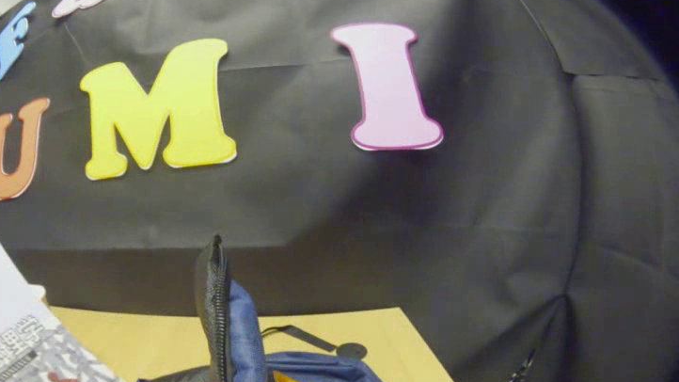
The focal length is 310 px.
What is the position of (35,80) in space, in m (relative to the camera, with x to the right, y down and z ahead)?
(-0.739, -0.431, 0.480)

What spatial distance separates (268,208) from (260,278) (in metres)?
0.160

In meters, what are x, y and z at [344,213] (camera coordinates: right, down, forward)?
(0.010, 0.044, 0.562)

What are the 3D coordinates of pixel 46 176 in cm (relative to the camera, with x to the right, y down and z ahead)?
(-66.2, -9.6, 48.9)

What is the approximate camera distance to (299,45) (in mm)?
549

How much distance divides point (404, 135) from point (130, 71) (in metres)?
0.565

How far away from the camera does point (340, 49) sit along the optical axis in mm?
545

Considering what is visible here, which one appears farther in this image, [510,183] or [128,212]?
[510,183]

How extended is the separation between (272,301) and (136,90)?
1.917 ft

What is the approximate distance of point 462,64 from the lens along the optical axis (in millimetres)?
553

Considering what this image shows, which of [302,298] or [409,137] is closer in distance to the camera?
[409,137]

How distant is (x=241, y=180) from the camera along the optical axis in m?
0.537

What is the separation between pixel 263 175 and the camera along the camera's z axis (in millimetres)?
540

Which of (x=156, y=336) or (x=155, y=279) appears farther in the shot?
(x=155, y=279)

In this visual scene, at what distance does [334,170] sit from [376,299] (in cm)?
32.3

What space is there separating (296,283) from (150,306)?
1.120 feet

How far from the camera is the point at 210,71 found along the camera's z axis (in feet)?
1.744

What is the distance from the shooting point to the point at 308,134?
1.778ft

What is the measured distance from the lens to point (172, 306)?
1.800ft

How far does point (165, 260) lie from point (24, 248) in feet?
1.476

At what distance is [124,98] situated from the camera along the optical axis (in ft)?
1.685
